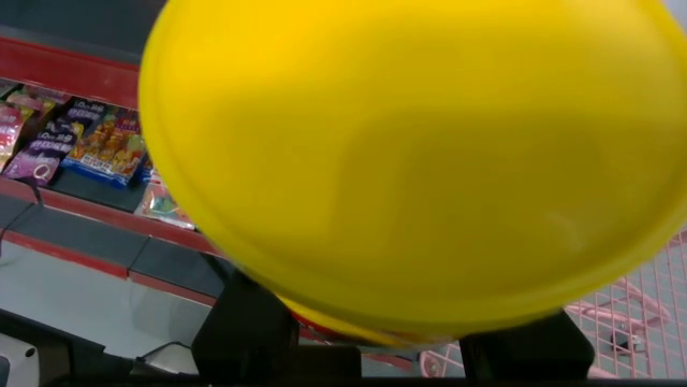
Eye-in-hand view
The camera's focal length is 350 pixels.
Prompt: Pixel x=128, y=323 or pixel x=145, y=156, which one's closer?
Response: pixel x=145, y=156

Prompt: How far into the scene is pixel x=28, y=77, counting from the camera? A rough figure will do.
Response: 0.33 metres

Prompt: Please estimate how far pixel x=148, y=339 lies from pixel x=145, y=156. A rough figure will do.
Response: 0.59 metres

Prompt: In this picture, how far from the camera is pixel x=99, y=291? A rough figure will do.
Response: 1.07 metres

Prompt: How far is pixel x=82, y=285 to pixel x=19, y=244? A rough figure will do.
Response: 0.28 metres

